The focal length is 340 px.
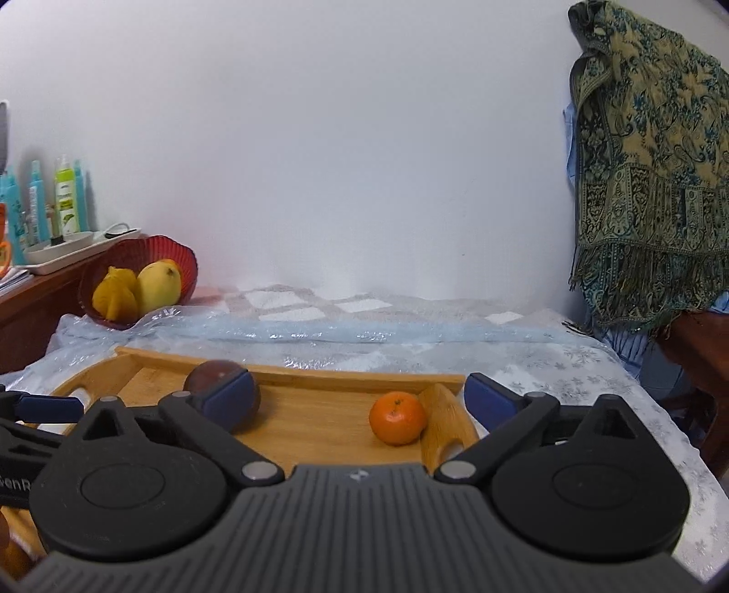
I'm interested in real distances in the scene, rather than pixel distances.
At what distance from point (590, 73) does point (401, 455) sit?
2.240ft

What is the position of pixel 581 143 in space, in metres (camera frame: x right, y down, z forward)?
(0.407, -0.272, 0.486)

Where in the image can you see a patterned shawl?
(647, 174)

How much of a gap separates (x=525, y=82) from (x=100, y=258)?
845mm

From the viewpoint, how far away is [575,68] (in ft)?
1.473

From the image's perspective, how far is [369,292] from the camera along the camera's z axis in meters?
0.665

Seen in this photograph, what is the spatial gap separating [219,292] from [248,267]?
84 mm

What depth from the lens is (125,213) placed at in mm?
660

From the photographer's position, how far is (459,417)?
228 mm

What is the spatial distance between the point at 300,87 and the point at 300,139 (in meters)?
0.104

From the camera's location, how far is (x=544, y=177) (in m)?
0.555

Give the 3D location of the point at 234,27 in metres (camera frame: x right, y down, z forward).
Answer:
(-0.259, -0.540, 0.504)

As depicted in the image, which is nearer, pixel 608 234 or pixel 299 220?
pixel 608 234

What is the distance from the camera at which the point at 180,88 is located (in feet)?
1.818

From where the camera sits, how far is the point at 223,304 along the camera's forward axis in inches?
21.18

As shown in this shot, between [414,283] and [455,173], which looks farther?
[414,283]

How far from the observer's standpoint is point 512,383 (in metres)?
0.325

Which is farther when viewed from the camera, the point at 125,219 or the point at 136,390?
the point at 125,219
